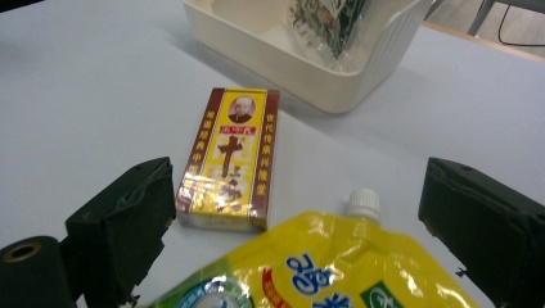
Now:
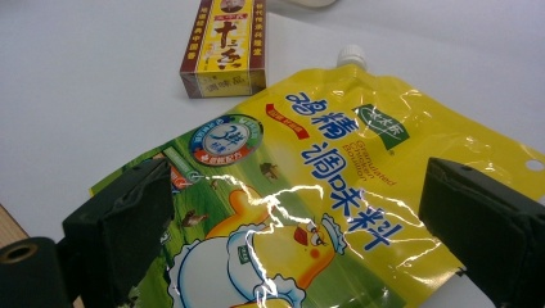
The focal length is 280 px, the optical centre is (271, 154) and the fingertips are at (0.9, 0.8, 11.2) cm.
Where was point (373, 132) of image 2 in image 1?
out of view
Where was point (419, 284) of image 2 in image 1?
out of view
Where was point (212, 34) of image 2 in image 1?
[215, 153]
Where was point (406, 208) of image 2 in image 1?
out of view
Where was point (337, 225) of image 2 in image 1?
out of view
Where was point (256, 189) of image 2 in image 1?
out of view
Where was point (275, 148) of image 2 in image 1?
out of view
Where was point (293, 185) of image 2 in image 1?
out of view
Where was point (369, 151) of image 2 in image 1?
out of view
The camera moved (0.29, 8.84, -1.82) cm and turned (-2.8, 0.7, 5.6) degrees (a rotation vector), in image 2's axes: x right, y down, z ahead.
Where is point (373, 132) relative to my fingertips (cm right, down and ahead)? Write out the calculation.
In image 1: out of view, so can't triangulate
Depth ≈ 15.9 cm
Right of the camera = (x - centre x) × depth / focal length = (373 - 271) × 15.9 / 280 = 5.8 cm
Down from the camera = (y - centre y) × depth / focal length = (132 - 154) × 15.9 / 280 = -1.2 cm
From the fingertips = (right, down, depth) - fingertips = (5.8, -1.2, 15.9) - (0.9, 0.8, 11.2) = (4.9, -2.0, 4.7) cm
Between the fingers? no
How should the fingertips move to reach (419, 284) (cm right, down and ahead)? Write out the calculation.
In image 1: out of view, so can't triangulate
Depth ≈ 11.8 cm
Right of the camera = (x - centre x) × depth / focal length = (419 - 271) × 11.8 / 280 = 6.2 cm
Down from the camera = (y - centre y) × depth / focal length = (284 - 154) × 11.8 / 280 = 5.5 cm
From the fingertips = (right, down, depth) - fingertips = (6.2, 5.5, 11.8) - (0.9, 0.8, 11.2) = (5.3, 4.7, 0.6) cm
Between the fingers? no
